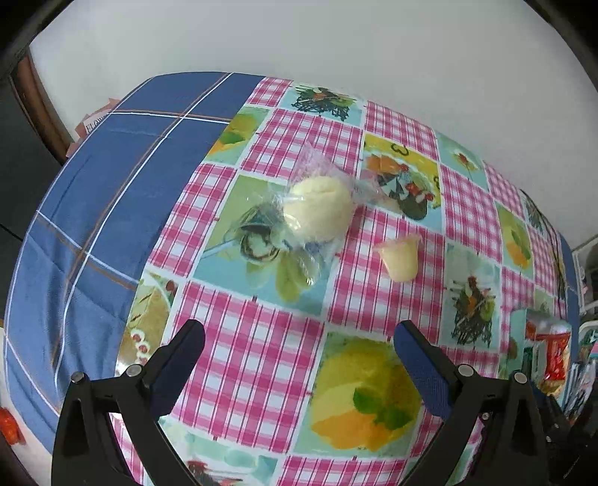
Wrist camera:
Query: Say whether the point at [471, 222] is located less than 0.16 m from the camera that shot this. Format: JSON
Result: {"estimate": false}
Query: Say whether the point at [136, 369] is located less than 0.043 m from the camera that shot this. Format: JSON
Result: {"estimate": false}
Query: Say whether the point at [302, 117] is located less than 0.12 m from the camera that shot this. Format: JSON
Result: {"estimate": false}
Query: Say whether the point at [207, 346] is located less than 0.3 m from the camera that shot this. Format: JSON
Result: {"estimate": true}
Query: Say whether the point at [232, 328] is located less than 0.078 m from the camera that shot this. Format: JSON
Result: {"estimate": false}
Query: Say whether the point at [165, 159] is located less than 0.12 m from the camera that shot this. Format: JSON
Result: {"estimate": false}
